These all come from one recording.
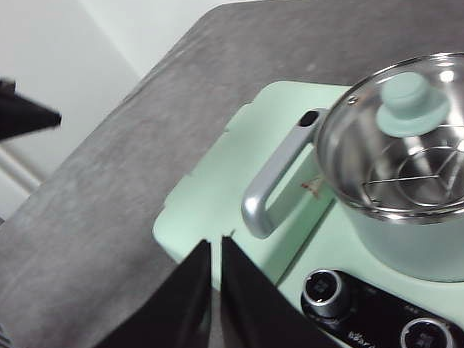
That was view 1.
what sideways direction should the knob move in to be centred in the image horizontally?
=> left
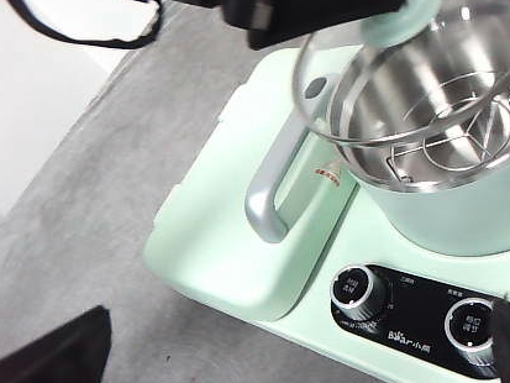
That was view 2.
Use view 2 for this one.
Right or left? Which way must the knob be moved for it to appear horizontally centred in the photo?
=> left
